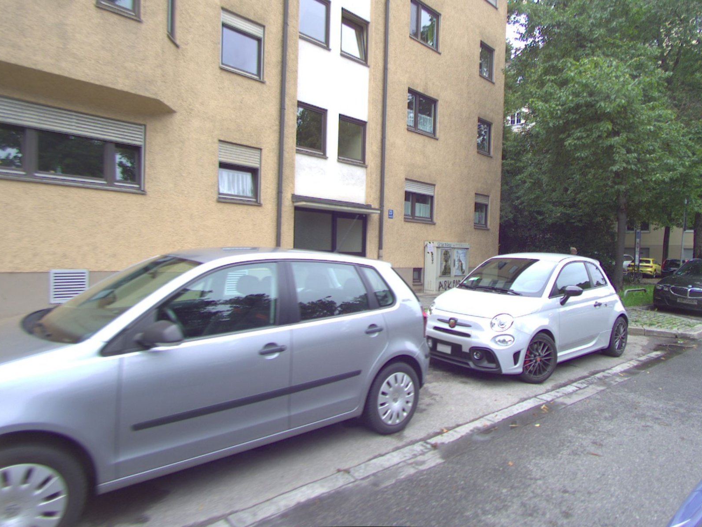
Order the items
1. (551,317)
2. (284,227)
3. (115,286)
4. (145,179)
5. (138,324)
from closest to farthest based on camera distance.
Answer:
(115,286)
(138,324)
(551,317)
(145,179)
(284,227)

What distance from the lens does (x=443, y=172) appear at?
1477cm

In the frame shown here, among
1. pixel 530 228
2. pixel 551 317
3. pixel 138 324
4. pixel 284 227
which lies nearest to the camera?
pixel 138 324

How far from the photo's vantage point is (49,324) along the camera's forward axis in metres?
2.70

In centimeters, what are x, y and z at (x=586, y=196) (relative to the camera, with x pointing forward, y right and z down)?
(1791, 995, -272)

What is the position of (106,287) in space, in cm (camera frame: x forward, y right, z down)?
(341, -186, 17)

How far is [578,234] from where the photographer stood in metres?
22.5

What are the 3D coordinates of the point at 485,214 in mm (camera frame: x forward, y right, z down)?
(16891, 5309, -1877)

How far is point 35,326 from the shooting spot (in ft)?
8.73

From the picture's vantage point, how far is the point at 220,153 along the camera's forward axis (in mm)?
9646

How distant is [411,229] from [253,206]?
18.2ft

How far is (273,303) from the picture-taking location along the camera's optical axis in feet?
14.4

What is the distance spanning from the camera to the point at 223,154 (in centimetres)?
970

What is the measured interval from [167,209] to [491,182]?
12.3m

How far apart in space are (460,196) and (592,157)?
4.65m

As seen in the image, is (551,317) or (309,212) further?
(309,212)

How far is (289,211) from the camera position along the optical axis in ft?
35.4

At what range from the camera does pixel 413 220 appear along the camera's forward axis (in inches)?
545

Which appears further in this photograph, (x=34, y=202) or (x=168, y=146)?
(x=168, y=146)

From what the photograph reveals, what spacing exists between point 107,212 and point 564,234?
2115 centimetres

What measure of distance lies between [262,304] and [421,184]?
1061 centimetres

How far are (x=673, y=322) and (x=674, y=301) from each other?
2.92 metres

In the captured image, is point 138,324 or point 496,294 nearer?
point 138,324
